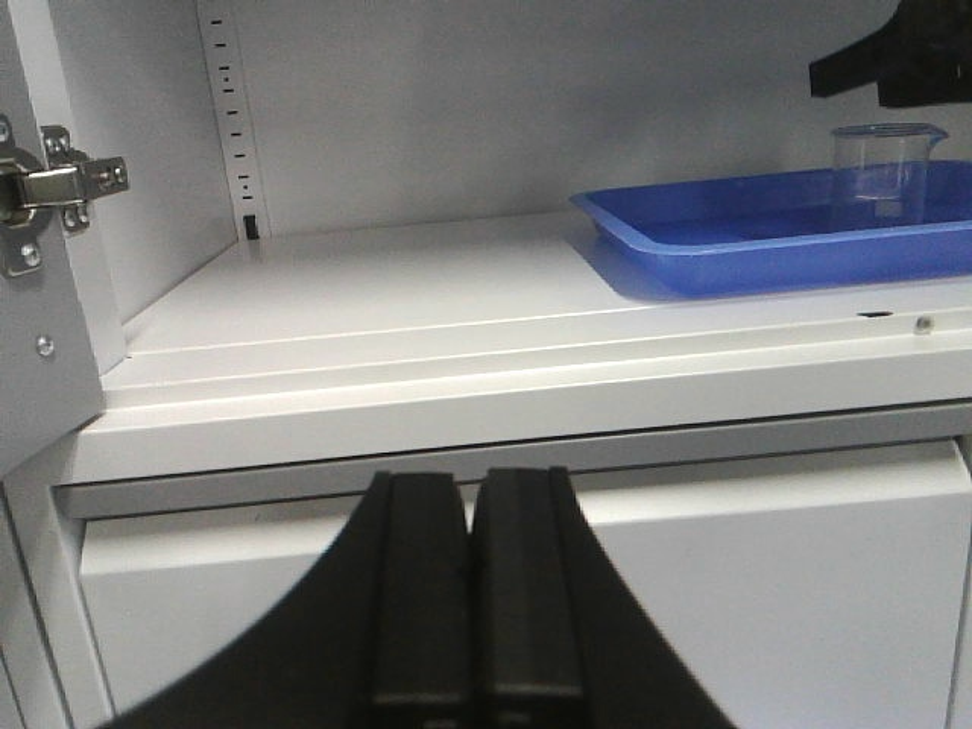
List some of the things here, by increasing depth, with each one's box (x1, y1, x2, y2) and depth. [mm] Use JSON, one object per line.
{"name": "clear glass beaker", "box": [831, 123, 948, 231], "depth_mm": 493}
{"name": "blue plastic tray", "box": [571, 161, 972, 296], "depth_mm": 556}

